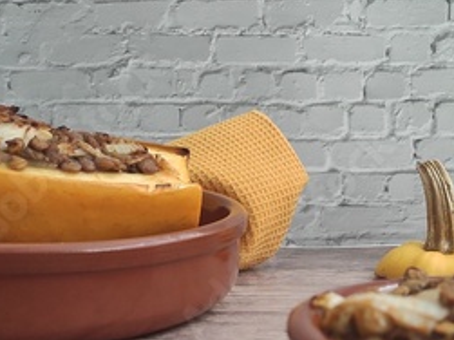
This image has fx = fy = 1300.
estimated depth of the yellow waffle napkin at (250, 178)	90.3 centimeters
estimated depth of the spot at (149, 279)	70.3 centimeters
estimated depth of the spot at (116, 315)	69.4 centimeters
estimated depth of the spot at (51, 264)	66.9 centimeters
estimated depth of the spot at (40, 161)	70.0 centimeters
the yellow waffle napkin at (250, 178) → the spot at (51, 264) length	25.9 centimeters
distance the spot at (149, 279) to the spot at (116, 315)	2.7 centimeters
